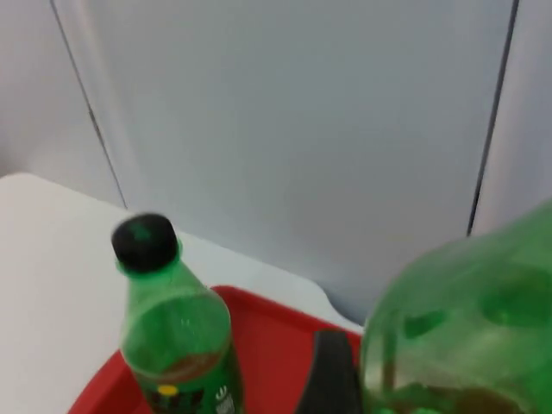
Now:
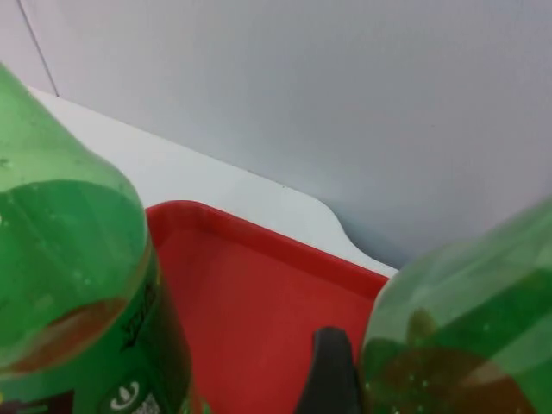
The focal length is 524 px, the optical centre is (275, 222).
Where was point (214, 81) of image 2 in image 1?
[242, 208]
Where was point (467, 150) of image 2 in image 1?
[399, 254]
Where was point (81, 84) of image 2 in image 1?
[148, 204]
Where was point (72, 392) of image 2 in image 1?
[203, 388]
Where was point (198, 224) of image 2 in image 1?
[234, 301]
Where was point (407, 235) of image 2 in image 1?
[372, 304]
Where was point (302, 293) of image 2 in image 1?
[303, 346]
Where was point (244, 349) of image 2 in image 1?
[268, 383]
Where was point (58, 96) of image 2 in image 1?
[126, 208]
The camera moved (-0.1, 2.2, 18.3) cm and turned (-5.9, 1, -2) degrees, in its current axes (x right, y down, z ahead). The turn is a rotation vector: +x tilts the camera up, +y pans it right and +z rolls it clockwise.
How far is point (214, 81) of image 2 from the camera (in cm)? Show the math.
Same point in image 1: (242, 208)
Lens distortion: small
Without the rotation = (242, 208) rotated by (5.9, -1, 2) degrees = (234, 152)
Disparity in y = 152 - 81 = 71 px
Pixels from centre = 152 - 222 = -70 px
Depth = (focal length * move down - pixels from centre * move ahead) / disparity = (524 * 2.2 - (-70) * 18.3) / 71 = (1152.8 - (-1281)) / 71 = 2433.8 / 71 = 34.3 cm
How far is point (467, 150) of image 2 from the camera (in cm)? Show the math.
Same point in image 1: (399, 254)
Lens distortion: small
Without the rotation = (399, 254) rotated by (5.9, -1, 2) degrees = (389, 204)
Disparity in x = 389 - 467 = -78 px
Pixels from centre = 389 - 275 = 114 px
Depth = (focal length * move right - pixels from centre * move ahead) / disparity = (524 * (-0.1) - 114 * 18.3) / (-78) = (-52.4 - 2086.2) / (-78) = -2138.6 / (-78) = 27.4 cm
